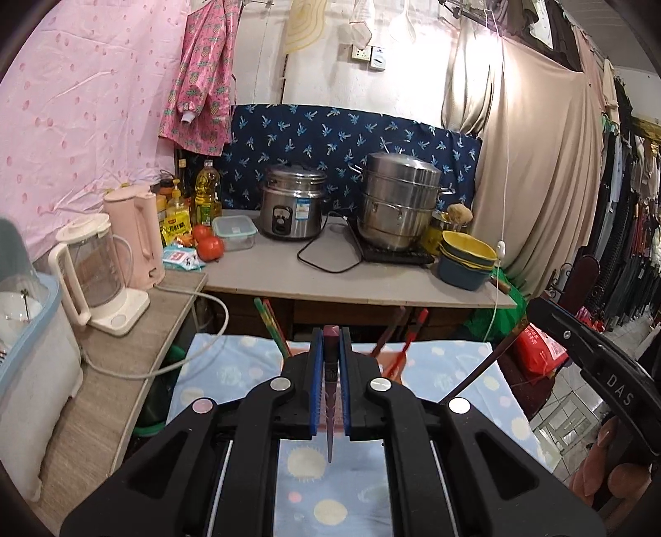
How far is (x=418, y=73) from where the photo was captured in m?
0.945

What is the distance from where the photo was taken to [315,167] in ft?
3.544

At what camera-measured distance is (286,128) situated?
0.973 metres

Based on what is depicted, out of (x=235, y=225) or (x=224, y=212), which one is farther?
(x=224, y=212)

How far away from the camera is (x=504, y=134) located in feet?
2.722

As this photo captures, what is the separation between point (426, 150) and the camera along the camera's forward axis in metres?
1.042

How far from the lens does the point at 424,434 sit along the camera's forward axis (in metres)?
0.054

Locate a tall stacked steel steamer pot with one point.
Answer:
(398, 203)

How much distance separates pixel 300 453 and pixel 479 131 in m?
1.441

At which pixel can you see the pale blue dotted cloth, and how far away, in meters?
[230,364], 0.470 meters

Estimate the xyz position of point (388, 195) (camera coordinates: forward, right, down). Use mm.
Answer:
(792, 187, -237)

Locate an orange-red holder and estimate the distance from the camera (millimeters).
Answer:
(395, 367), 372 millimeters

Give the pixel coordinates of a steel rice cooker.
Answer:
(293,206)

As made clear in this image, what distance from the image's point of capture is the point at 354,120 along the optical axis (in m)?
0.970

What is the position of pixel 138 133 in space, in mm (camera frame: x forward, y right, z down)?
(639, -709, -498)

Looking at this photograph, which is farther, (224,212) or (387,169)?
(224,212)

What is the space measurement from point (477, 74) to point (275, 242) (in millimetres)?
1248

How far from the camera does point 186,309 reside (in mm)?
511

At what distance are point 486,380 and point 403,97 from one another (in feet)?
4.067

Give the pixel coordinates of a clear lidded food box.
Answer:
[234, 232]

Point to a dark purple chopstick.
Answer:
[330, 397]

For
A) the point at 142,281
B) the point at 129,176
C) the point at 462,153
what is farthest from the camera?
the point at 462,153

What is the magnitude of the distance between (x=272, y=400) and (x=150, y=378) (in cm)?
42.5
